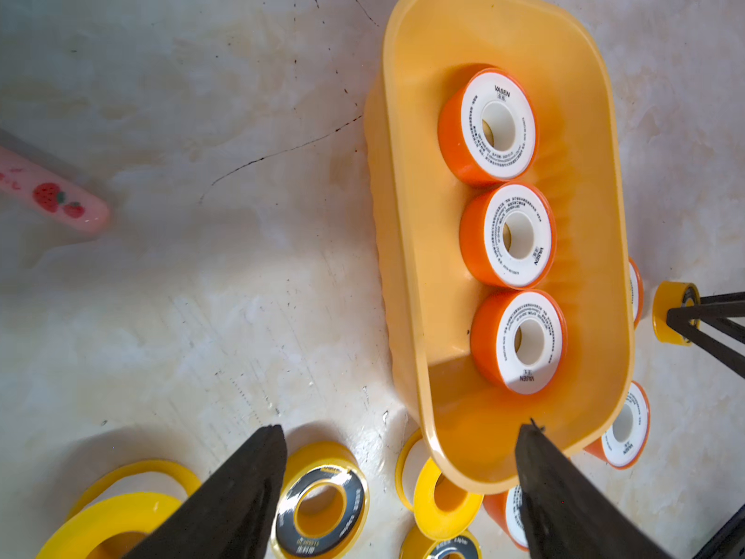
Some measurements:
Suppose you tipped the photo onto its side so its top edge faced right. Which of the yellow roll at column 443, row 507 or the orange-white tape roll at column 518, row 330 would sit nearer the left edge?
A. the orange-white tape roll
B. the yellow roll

B

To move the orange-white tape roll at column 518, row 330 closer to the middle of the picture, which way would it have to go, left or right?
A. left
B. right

A

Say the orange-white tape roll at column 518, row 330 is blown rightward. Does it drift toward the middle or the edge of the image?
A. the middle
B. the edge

B

